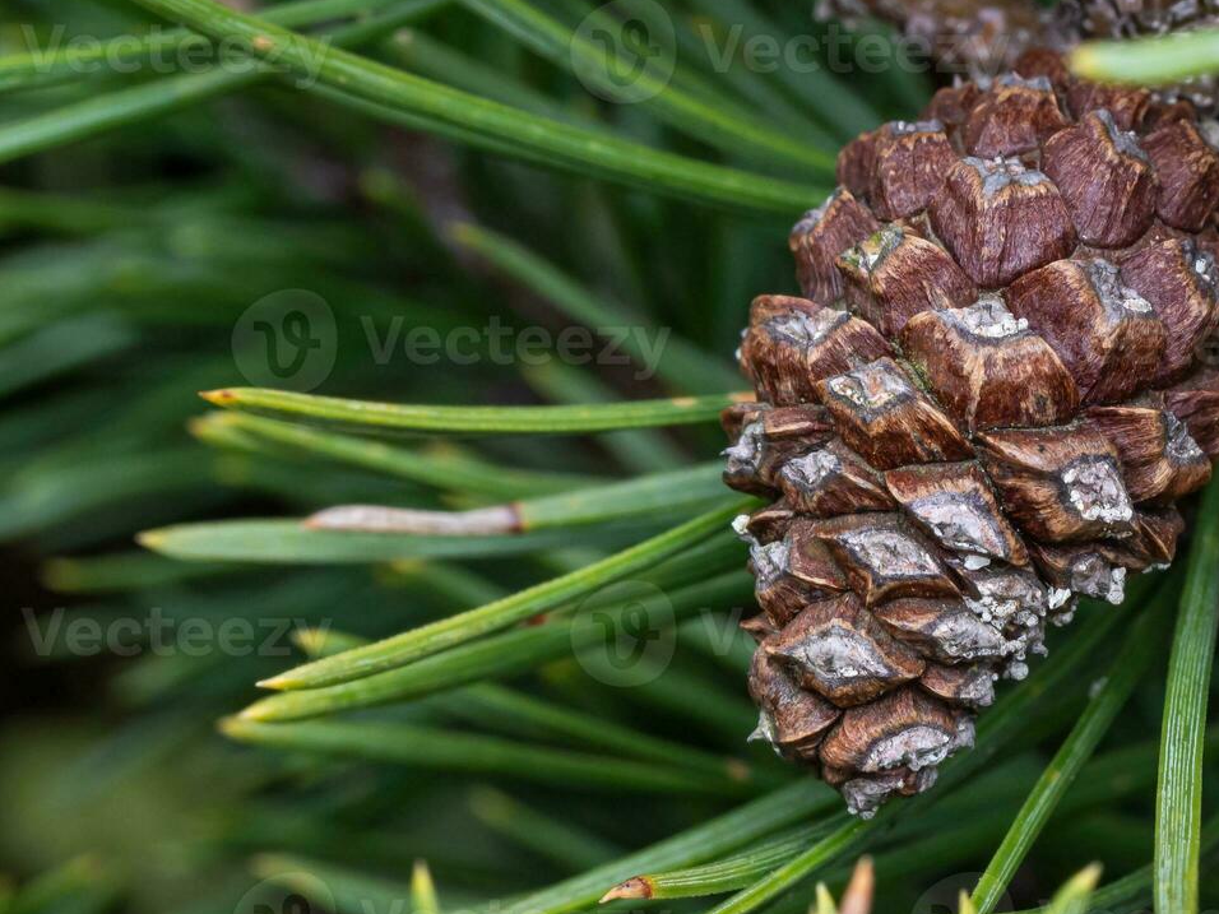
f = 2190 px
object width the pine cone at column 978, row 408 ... 3 centimeters
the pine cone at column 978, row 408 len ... 4 centimeters
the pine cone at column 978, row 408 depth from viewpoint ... 13 centimeters
